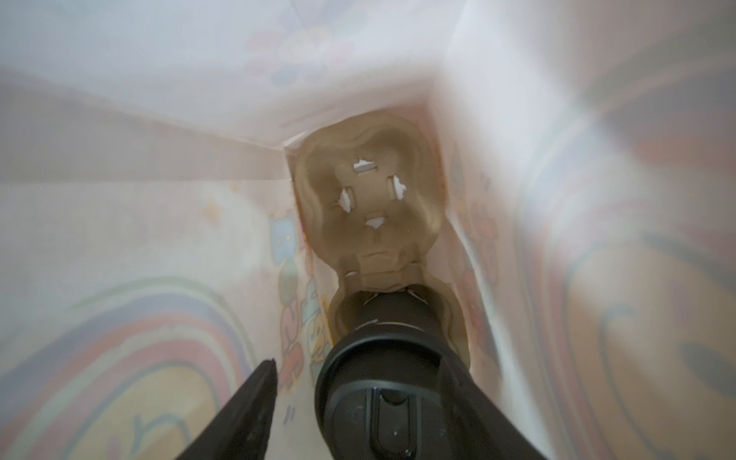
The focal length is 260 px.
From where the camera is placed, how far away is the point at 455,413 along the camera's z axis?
3.32 inches

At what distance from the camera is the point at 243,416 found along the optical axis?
0.069 meters

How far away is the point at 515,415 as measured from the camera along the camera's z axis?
0.161 metres

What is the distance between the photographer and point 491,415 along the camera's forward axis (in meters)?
0.069

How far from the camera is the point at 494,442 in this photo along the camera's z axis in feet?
0.206

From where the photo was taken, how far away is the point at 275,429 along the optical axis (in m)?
0.163
